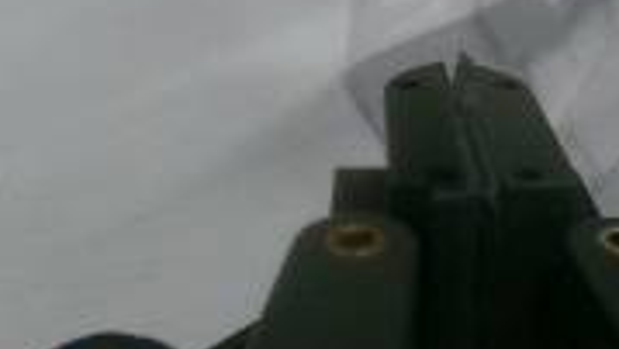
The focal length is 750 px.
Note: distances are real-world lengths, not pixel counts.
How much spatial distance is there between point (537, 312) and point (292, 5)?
134 mm

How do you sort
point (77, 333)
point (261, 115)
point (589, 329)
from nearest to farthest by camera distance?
point (589, 329), point (77, 333), point (261, 115)

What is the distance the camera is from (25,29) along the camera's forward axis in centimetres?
19.6

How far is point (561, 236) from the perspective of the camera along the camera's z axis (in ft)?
0.269

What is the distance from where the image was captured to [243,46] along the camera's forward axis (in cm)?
19.5

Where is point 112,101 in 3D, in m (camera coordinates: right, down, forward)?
(-0.046, -0.017, 0.187)

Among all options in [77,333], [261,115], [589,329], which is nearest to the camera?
[589,329]

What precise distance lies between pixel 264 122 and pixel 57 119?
0.048 m

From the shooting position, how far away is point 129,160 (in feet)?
0.589

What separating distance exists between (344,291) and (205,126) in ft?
0.385

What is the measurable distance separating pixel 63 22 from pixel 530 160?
0.144 m

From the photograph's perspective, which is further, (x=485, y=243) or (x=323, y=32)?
(x=323, y=32)

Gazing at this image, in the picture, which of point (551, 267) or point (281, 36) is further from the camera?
point (281, 36)

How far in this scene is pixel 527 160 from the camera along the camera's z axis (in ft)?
0.291

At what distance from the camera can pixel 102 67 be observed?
0.626ft

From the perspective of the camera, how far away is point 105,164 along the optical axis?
0.588ft

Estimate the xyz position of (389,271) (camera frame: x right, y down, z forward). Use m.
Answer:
(0.008, 0.010, 0.075)

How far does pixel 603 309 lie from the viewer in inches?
2.67

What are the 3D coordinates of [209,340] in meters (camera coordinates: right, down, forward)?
(-0.021, 0.035, 0.160)

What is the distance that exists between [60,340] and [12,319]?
0.011 meters

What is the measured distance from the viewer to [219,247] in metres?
0.170
